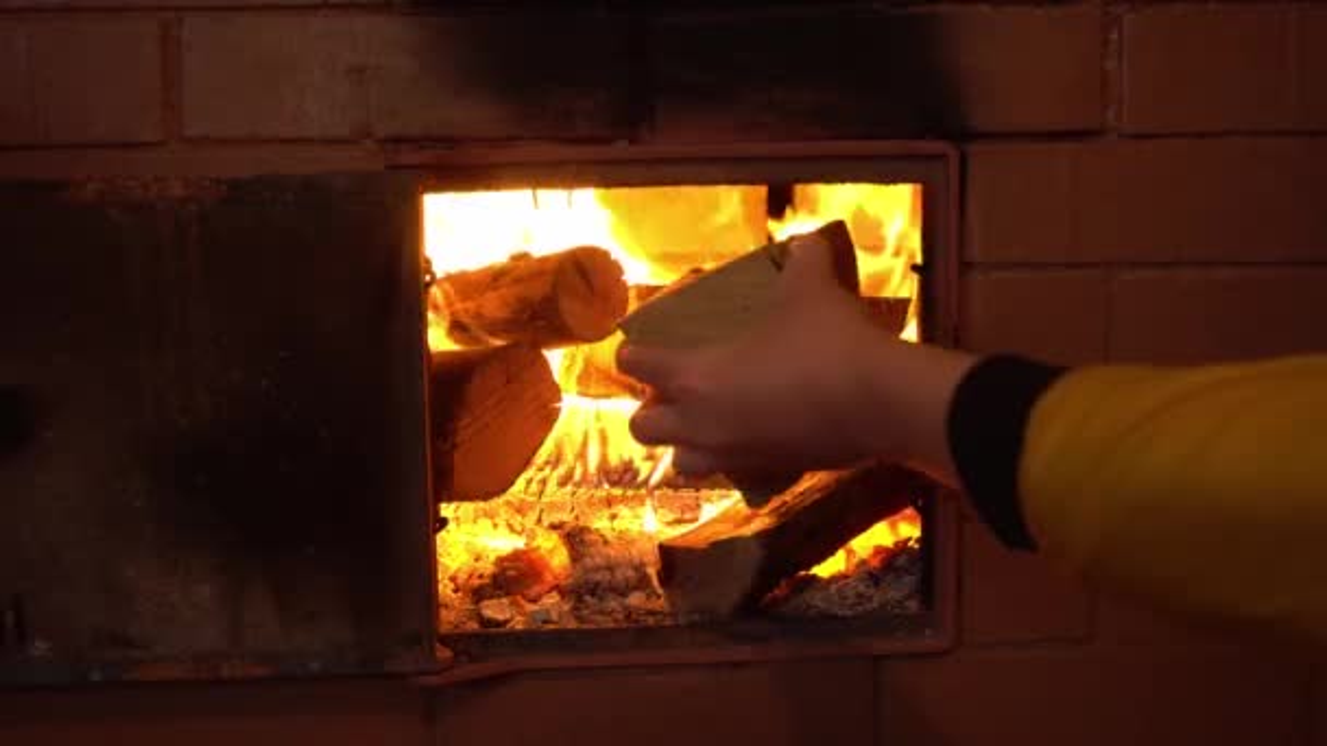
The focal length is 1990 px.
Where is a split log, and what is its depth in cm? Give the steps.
Location: (778, 537)
Edge pixels: (664, 590), (917, 472)
Apparent size = √((917 - 664)² + (590 - 472)²) = 279 px
True size ≈ 17.5 cm
Depth = focal length × true size / apparent size = 1990 × 17.5 / 279 = 124.8 cm
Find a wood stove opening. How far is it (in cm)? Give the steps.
Location: (575, 411)
Edge pixels: (431, 437), (941, 337)
Apparent size = √((941 - 431)² + (437 - 337)²) = 520 px
True size ≈ 34.3 cm
Depth = focal length × true size / apparent size = 1990 × 34.3 / 520 = 131.3 cm
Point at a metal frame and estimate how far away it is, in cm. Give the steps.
Location: (933, 330)
Edge pixels: (727, 662), (736, 147)
Apparent size = √((736 - 727)² + (662 - 147)²) = 515 px
True size ≈ 30.6 cm
Depth = focal length × true size / apparent size = 1990 × 30.6 / 515 = 118.2 cm
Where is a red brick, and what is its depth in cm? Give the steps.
Location: (402, 75)
Edge pixels: (184, 75), (620, 79)
Apparent size = √((620 - 184)² + (79 - 75)²) = 436 px
True size ≈ 25.5 cm
Depth = focal length × true size / apparent size = 1990 × 25.5 / 436 = 116.4 cm
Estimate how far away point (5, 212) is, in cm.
114.5
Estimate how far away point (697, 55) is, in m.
1.173
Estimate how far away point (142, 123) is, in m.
1.161
